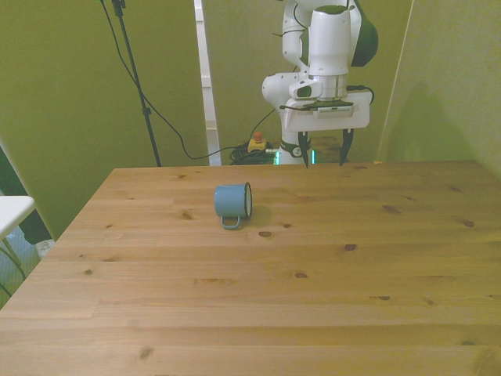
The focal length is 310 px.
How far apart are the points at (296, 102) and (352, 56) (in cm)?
17.5
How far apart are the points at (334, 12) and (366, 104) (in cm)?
20.6
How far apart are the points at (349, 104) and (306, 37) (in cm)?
17.6
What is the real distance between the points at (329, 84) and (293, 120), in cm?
10.9
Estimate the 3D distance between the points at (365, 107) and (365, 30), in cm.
17.1
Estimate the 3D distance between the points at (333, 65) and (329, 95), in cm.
6.0
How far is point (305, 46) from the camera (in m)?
0.684
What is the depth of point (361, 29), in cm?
69.3
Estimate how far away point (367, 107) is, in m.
0.701
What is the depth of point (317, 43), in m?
0.630
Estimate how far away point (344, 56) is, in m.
0.634
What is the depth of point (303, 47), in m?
0.690
